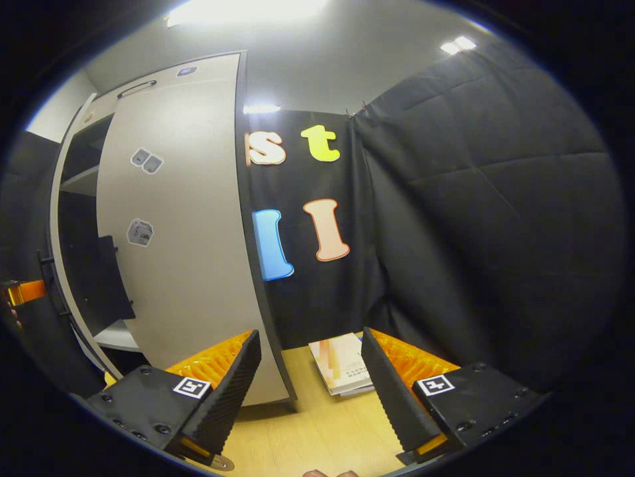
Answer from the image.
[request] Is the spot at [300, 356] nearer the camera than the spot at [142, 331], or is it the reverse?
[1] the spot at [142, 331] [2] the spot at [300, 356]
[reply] [1] the spot at [142, 331]
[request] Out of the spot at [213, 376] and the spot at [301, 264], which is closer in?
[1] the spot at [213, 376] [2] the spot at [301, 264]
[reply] [1] the spot at [213, 376]
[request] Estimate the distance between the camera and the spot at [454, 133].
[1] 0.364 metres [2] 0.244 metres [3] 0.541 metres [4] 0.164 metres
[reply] [3] 0.541 metres
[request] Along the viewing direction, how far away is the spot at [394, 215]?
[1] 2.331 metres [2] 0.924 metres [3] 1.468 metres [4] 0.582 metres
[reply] [2] 0.924 metres
